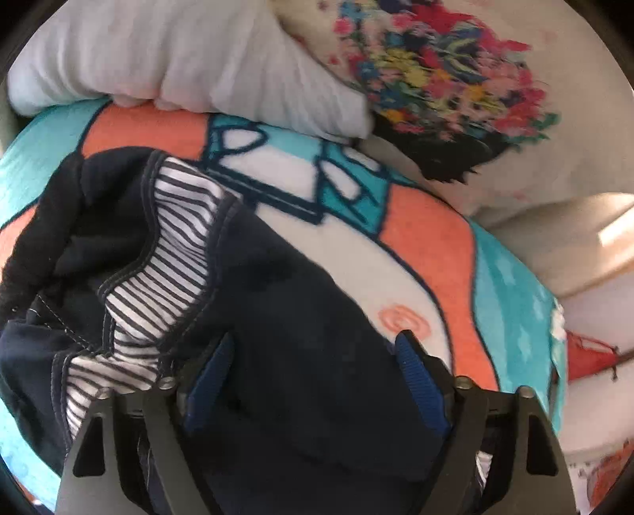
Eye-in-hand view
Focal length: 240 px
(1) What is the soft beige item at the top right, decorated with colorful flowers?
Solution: a pillow
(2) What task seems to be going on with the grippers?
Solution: handling or folding a garment
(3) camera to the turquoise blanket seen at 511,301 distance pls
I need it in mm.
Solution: 251 mm
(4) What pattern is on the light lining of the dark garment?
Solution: dark and white stripes
